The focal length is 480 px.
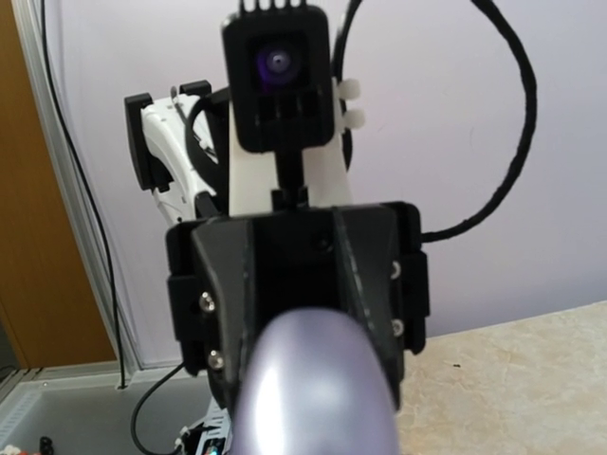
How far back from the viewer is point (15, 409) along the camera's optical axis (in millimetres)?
733

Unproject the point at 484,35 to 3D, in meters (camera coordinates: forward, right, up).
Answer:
(0.646, 0.268, 0.278)

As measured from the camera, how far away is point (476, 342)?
0.694 m

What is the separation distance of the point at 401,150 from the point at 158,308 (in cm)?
47.1

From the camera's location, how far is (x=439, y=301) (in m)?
0.781

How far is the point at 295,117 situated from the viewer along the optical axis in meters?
0.166

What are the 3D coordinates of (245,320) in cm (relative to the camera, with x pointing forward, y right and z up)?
(12.0, -1.3, -2.3)

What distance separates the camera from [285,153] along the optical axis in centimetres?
17.7

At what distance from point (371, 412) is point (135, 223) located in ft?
2.396

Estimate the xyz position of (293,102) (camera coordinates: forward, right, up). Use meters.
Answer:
(0.164, -0.002, 0.043)

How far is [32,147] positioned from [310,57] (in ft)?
2.311

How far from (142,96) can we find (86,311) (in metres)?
0.489

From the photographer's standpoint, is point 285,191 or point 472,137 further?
point 472,137

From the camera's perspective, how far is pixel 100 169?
71.9cm

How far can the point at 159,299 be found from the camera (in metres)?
0.787

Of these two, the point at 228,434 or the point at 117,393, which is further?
the point at 117,393

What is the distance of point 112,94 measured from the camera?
683 millimetres

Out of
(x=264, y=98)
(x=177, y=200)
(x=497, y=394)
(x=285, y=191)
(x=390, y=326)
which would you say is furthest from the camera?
(x=497, y=394)

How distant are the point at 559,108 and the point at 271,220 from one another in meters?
0.674

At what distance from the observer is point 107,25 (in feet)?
2.132

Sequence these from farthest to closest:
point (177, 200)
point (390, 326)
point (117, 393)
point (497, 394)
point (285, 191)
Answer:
point (117, 393)
point (497, 394)
point (177, 200)
point (285, 191)
point (390, 326)

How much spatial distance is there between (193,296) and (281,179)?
0.056 meters

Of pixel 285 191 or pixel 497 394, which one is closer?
pixel 285 191
